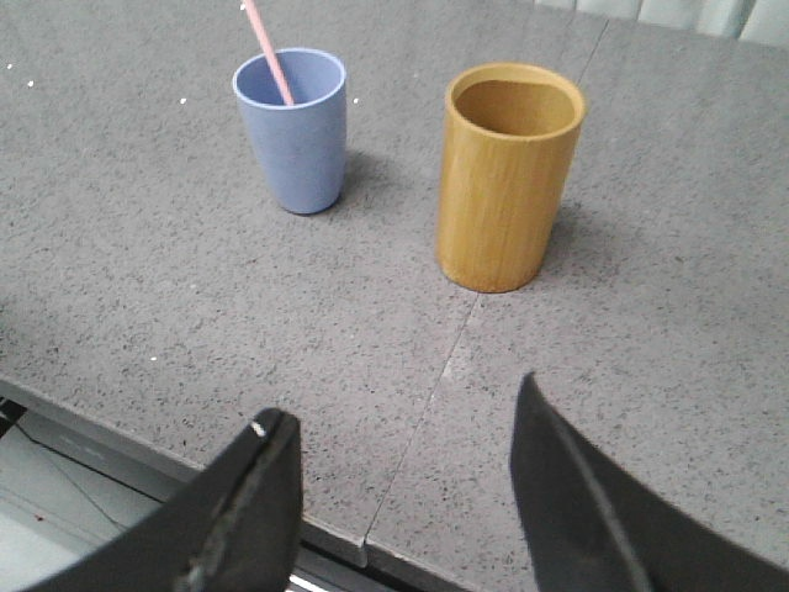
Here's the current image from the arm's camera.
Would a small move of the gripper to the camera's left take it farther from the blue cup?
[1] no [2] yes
1
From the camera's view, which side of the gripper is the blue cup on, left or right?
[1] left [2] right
1
